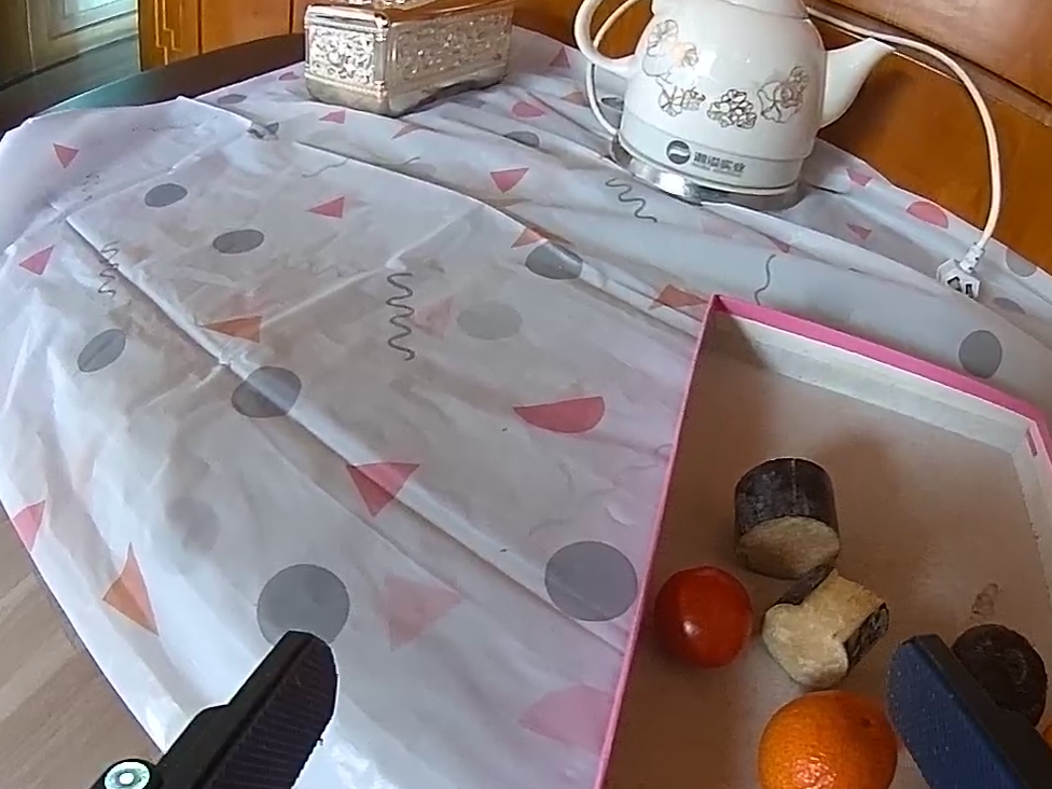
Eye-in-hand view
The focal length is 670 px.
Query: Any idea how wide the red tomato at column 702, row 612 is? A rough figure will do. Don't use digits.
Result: Three centimetres
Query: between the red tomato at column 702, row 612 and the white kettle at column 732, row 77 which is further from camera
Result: The white kettle
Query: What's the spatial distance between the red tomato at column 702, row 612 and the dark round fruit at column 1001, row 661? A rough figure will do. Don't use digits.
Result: Eleven centimetres
